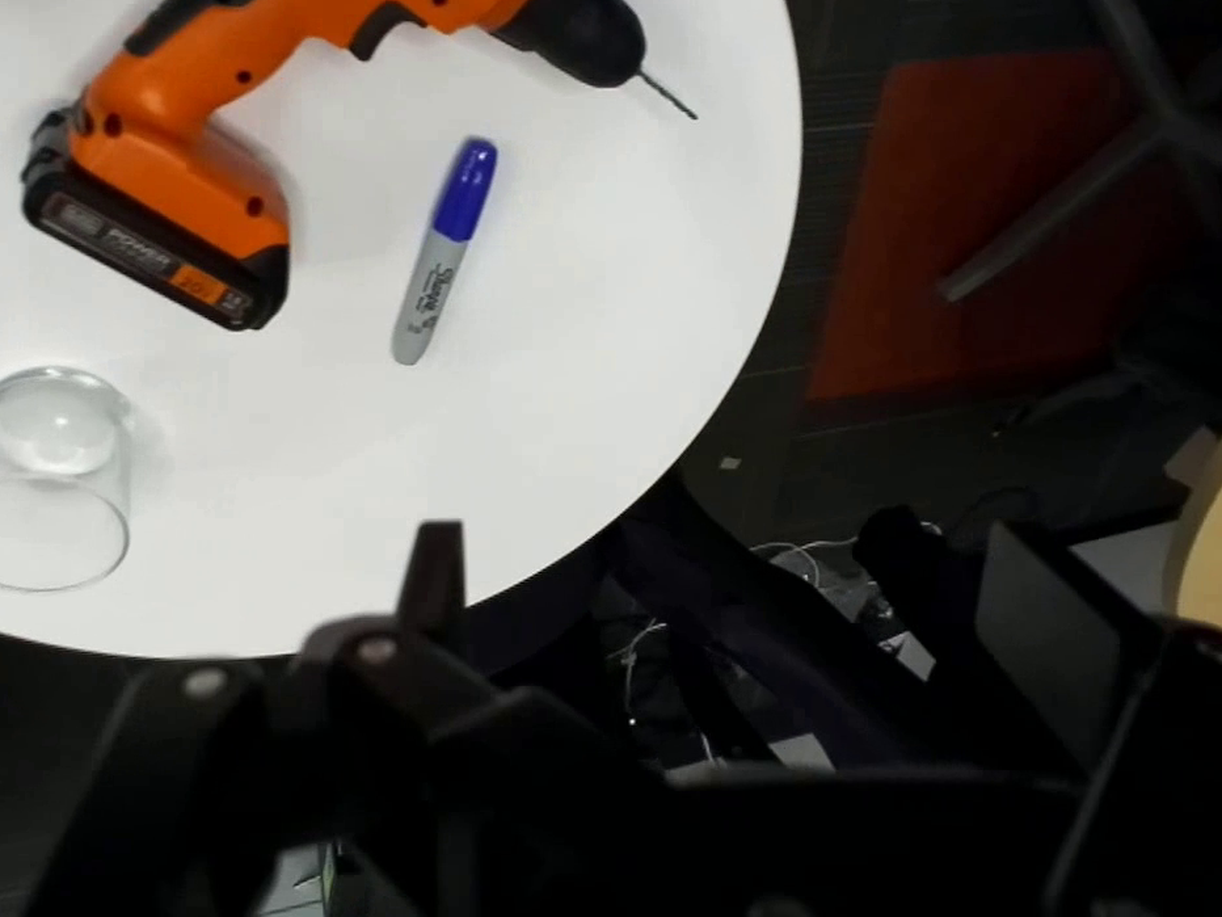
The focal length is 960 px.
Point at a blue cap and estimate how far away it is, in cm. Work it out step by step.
Position in the image: (476, 160)
Edges: (449, 238), (485, 140)
Size in pixels = √((485 - 449)² + (238 - 140)²) = 104 px
Actual size ≈ 5.1 cm
Distance from the camera = focal length × actual size / size in pixels = 960 × 5.1 / 104 = 47.1 cm
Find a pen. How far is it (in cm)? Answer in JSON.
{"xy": [454, 226], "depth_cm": 48.6}
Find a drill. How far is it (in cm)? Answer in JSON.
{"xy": [150, 193], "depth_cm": 39.3}
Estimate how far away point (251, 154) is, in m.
0.46
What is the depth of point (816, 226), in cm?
157.3
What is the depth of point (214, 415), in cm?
54.7
